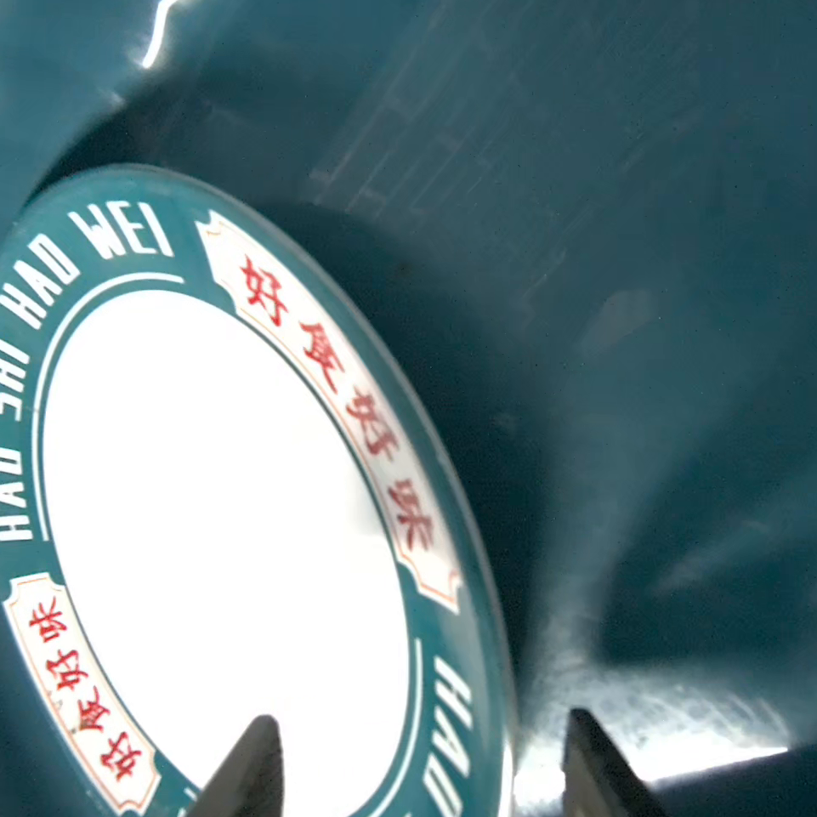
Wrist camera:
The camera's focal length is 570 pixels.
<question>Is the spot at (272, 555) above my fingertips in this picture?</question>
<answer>Yes.</answer>
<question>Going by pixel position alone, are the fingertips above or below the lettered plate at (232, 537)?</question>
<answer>Below.</answer>
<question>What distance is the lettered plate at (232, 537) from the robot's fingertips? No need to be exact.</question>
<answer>About 6 cm.</answer>
